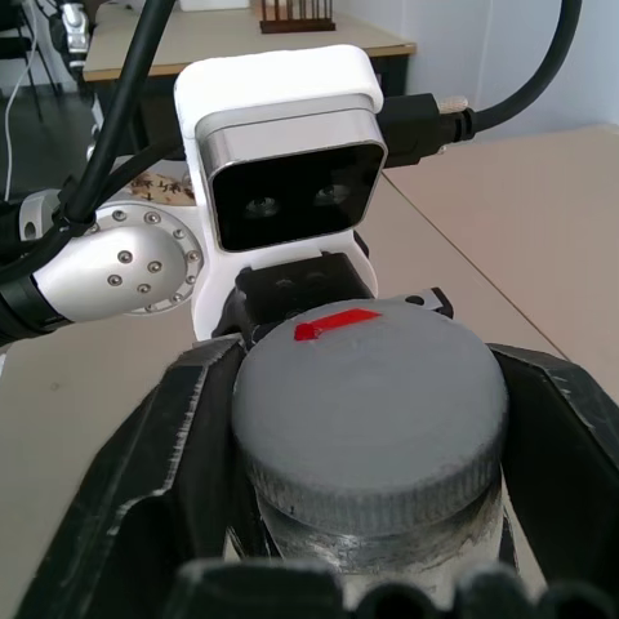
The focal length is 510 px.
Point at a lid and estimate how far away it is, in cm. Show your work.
Location: (366, 406)
Endpoints: (234, 417), (506, 417)
Size in pixels = 506 - 234 = 272 px
Actual size ~ 4.3 cm
Distance from the camera = focal length * actual size / size in pixels = 510 * 4.3 / 272 = 8.1 cm
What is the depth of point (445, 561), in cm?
8.0
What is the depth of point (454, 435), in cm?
7.6
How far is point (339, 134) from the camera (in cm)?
11.1
